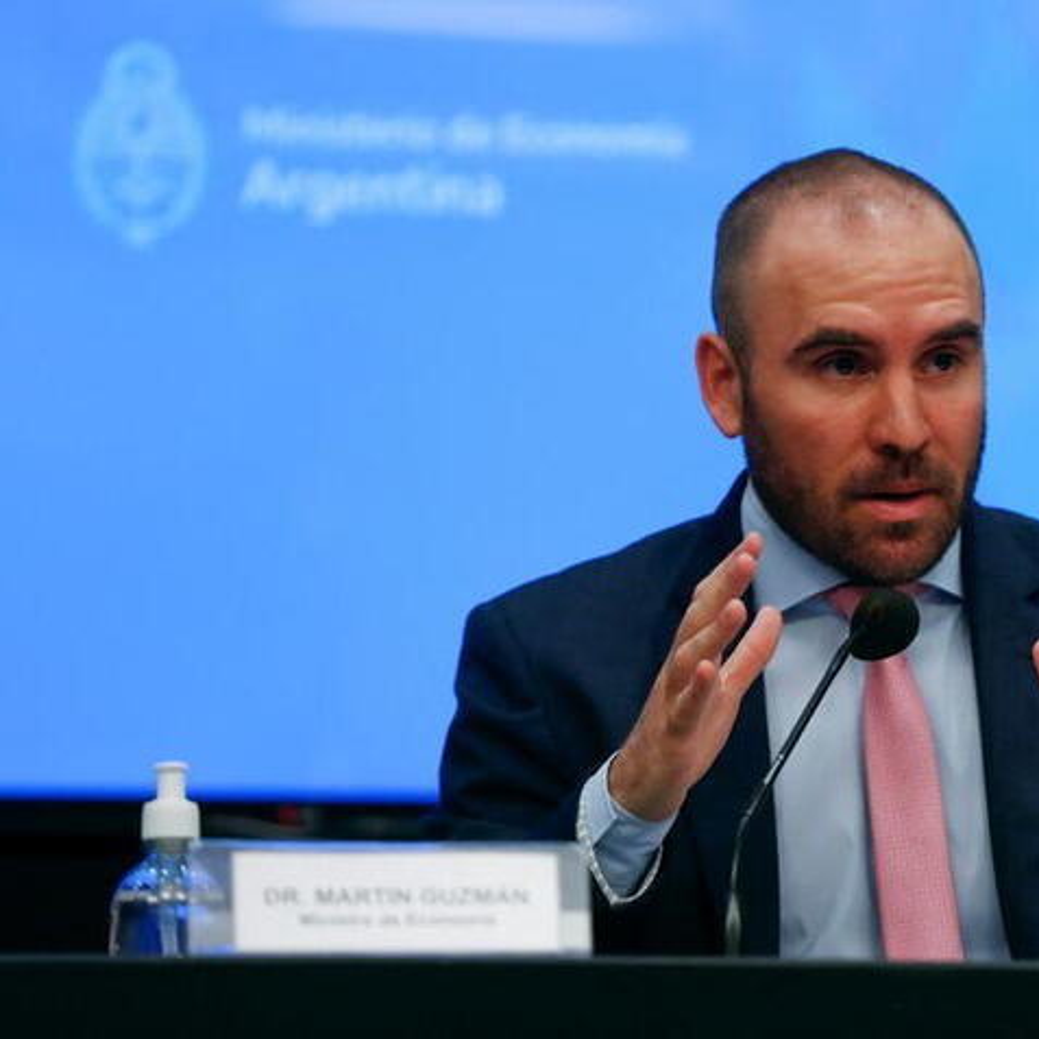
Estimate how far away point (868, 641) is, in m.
5.074
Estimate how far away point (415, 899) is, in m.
3.830
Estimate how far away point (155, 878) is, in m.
5.285
